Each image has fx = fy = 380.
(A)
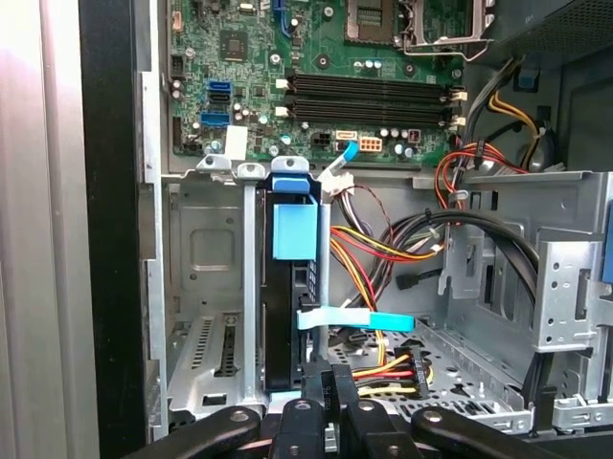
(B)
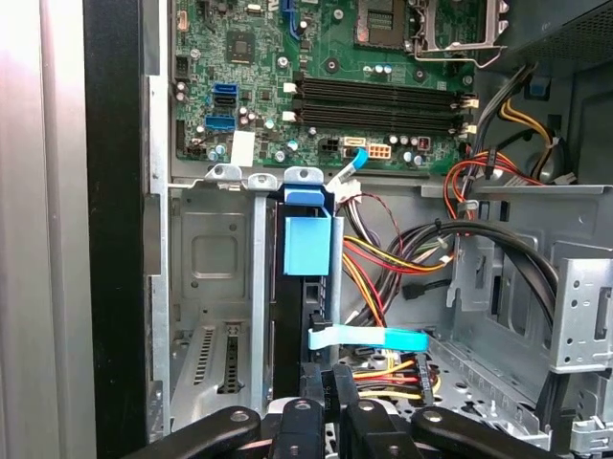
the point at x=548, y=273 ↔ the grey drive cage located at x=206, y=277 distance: 25 centimeters.
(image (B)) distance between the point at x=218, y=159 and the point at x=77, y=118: 12 centimeters.
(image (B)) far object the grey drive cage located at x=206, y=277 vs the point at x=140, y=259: The grey drive cage located at x=206, y=277.
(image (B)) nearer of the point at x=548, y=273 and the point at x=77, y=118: The point at x=548, y=273.
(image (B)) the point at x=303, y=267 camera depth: 17 centimeters.
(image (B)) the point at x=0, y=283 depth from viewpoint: 30 centimeters.
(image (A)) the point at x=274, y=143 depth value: 31 centimeters.
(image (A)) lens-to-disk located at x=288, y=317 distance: 19 centimeters.
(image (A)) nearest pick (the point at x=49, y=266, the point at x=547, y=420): The point at x=547, y=420.
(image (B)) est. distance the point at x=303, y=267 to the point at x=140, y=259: 7 centimeters.
